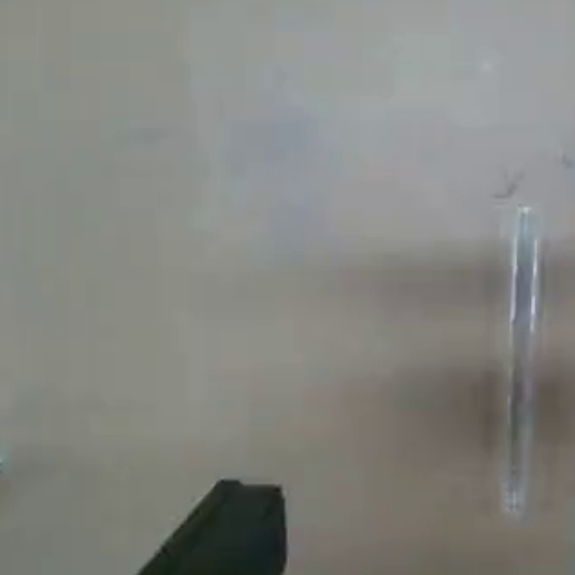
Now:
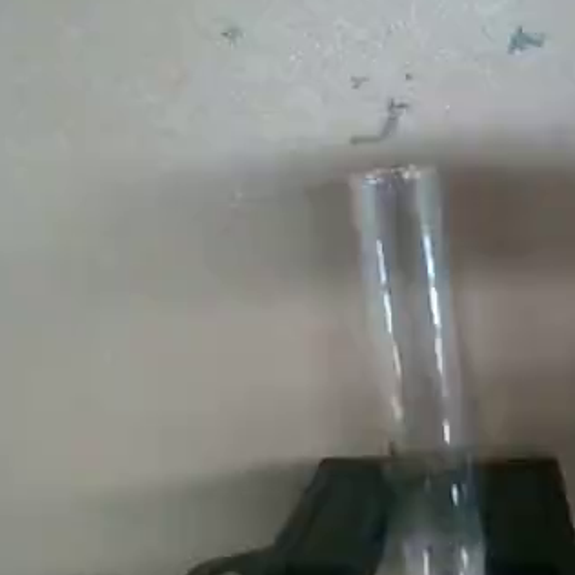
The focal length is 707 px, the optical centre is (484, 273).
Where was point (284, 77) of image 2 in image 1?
[476, 169]
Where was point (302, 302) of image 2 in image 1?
[471, 253]
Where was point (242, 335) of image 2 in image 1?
[445, 264]
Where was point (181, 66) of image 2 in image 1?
[438, 161]
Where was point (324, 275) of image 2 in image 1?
[480, 243]
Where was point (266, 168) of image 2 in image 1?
[464, 201]
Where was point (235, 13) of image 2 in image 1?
[461, 144]
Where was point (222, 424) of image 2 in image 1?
[432, 299]
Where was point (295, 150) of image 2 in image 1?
[476, 195]
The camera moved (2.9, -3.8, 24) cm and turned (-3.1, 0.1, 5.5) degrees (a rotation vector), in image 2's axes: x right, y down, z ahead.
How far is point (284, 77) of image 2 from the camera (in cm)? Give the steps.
Same point in image 1: (476, 169)
Lens distortion: small
With the camera's turn undone = (476, 169) rotated by (3.1, -0.1, -5.5) degrees = (463, 131)
Shift in x = 463 − 284 = 179 px
Pixels from centre = 463 − 484 = -21 px
Depth = (focal length × move right − pixels from centre × move ahead) ÷ shift = (707 × 2.9 − (-21) × 24) ÷ 179 = (2050.3 − (-504)) ÷ 179 = 2554.3 ÷ 179 = 14.3 cm
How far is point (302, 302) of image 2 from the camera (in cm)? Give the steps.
Same point in image 1: (471, 253)
Lens distortion: small
With the camera's turn undone = (471, 253) rotated by (3.1, -0.1, -5.5) degrees = (466, 216)
Shift in x = 466 − 302 = 164 px
Pixels from centre = 466 − 484 = -18 px
Depth = (focal length × move right − pixels from centre × move ahead) ÷ shift = (707 × 2.9 − (-18) × 24) ÷ 164 = (2050.3 − (-432)) ÷ 164 = 2482.3 ÷ 164 = 15.1 cm
